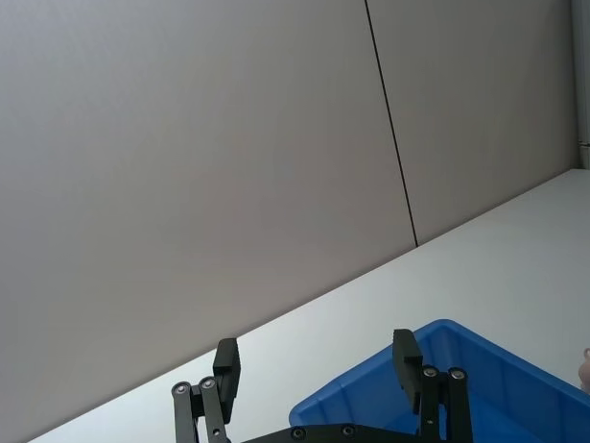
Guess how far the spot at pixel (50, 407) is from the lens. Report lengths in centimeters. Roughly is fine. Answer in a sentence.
The camera sees the spot at pixel (50, 407) at a depth of 49 centimeters.
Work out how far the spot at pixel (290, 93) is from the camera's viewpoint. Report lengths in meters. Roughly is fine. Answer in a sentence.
From the lens, the spot at pixel (290, 93) is about 0.54 meters away.
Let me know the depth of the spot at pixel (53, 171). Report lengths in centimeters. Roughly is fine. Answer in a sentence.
In camera coordinates, the spot at pixel (53, 171) has a depth of 45 centimeters.
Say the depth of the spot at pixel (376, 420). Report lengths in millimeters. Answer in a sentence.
The z-distance from the camera to the spot at pixel (376, 420) is 339 millimeters.
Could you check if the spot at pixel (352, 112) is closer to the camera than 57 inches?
yes
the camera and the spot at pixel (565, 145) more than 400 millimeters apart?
yes
